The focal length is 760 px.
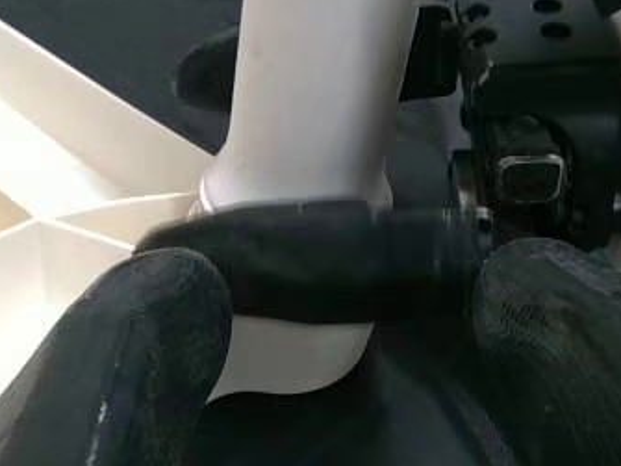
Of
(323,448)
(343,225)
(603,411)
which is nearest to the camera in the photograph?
(603,411)

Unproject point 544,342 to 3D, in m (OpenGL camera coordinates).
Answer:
(0.024, -0.011, -0.077)

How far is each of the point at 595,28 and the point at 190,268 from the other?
0.10 metres

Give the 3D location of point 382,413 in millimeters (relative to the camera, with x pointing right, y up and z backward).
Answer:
(19, -47, -197)

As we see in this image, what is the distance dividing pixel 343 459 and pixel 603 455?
0.13m

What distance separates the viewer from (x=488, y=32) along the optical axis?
0.15 m

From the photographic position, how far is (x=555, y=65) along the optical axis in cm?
13.9

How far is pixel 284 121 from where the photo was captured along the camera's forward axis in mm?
150

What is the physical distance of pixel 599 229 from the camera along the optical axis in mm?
148

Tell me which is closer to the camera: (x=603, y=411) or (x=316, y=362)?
(x=603, y=411)

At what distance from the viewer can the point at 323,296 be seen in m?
0.13

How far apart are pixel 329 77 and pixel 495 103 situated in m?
0.03

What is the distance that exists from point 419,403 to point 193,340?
12.8 cm

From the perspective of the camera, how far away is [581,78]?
0.14 metres

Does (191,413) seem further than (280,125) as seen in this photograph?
No

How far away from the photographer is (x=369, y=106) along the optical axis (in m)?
0.15

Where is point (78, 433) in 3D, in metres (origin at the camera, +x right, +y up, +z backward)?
(-0.019, -0.016, -0.060)

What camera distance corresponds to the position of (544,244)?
92 millimetres

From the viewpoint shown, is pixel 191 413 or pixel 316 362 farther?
pixel 316 362

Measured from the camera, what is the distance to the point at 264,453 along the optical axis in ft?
0.60

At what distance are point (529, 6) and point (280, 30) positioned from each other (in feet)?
0.17

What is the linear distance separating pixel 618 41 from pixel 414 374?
0.339ft

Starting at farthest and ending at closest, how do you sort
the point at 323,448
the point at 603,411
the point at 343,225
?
1. the point at 323,448
2. the point at 343,225
3. the point at 603,411
